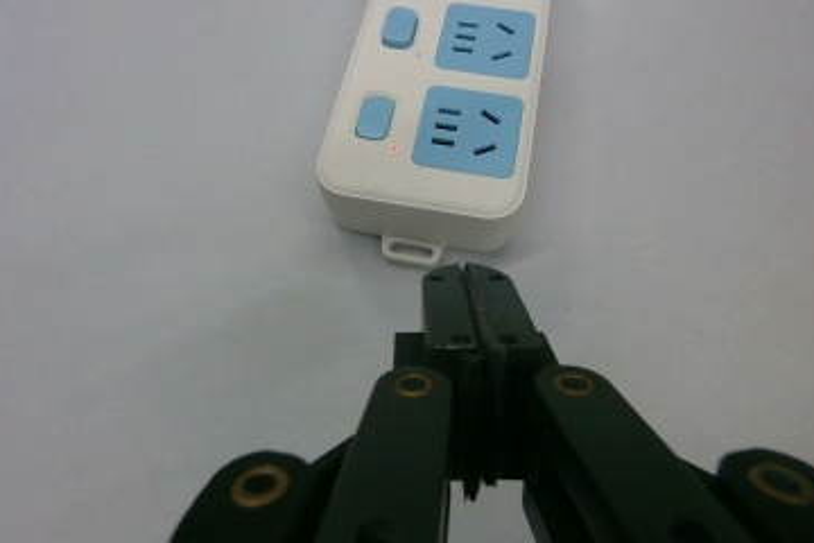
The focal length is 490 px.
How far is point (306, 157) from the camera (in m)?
0.200
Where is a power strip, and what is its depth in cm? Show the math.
Position in the image: (428, 143)
Edges: (333, 113), (533, 139)
Span in pixels = sqrt((533 - 333)**2 + (139 - 113)**2) = 202 px
Real span ~ 7.0 cm
Depth = focal length * real span / span in pixels = 490 * 7.0 / 202 = 17.0 cm
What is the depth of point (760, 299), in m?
0.174
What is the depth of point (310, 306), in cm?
17.6
